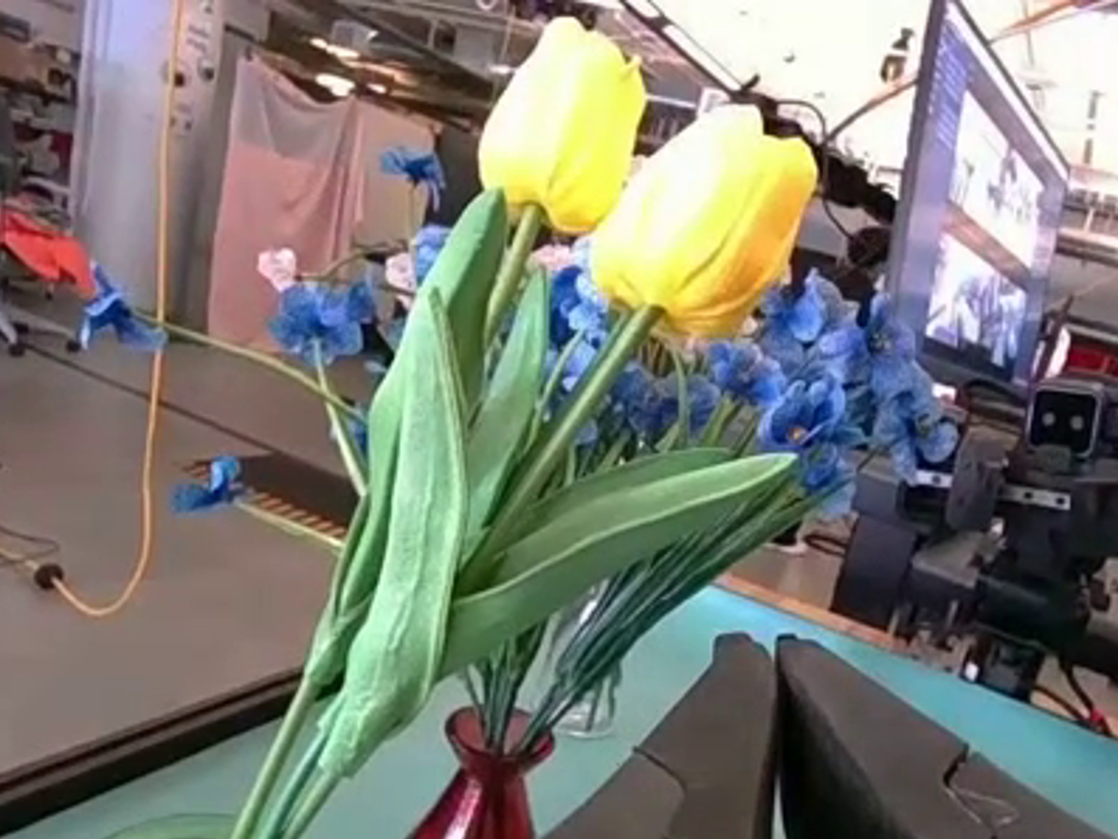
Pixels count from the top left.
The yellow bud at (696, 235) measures 3 cm across.
